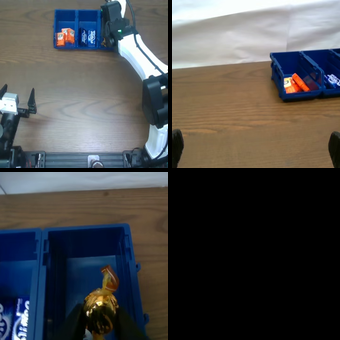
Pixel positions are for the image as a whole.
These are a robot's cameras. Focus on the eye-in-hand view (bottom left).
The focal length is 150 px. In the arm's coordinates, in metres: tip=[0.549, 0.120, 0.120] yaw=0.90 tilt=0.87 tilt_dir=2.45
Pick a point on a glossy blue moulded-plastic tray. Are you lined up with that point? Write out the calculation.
Glossy blue moulded-plastic tray: at (43, 265)
Going straight down, the gripper lands at: (105, 304)
Error right in the picture ≈ -0.064 m
Error up in the picture ≈ 0.040 m
Picture right, in the arm's axes = (cos(yaw), sin(yaw)) = (cos(0.90), sin(0.90)) = (0.622, 0.783)
Picture up, in the arm's axes = (-sin(yaw), cos(yaw)) = (-0.783, 0.622)
Move = error right × picture right + error up × picture up = -0.064 × (0.622, 0.783) + 0.040 × (-0.783, 0.622) = (-0.071, -0.025) m
Goal = tip + move = (0.549, 0.120) + (-0.071, -0.025) = (0.478, 0.095) m
Length of the move = √((-0.071)² + (-0.025)²) = 0.075 m
Lined up (within 0.02 m)? 0.075 ≥ 0.02, so no
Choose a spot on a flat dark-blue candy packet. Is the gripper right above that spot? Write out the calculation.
Flat dark-blue candy packet: at (1, 316)
Going straight down, the gripper lands at: (105, 304)
Error right in the picture ≈ -0.122 m
Error up in the picture ≈ -0.011 m
Picture right, in the arm's axes = (cos(yaw), sin(yaw)) = (cos(0.90), sin(0.90)) = (0.622, 0.783)
Picture up, in the arm's axes = (-sin(yaw), cos(yaw)) = (-0.783, 0.622)
Move = error right × picture right + error up × picture up = -0.122 × (0.622, 0.783) + (-0.011) × (-0.783, 0.622) = (-0.067, -0.102) m
Goal = tip + move = (0.549, 0.120) + (-0.067, -0.102) = (0.482, 0.018) m
Length of the move = √((-0.067)² + (-0.102)²) = 0.122 m
Lined up (within 0.02 m)? 0.122 ≥ 0.02, so no
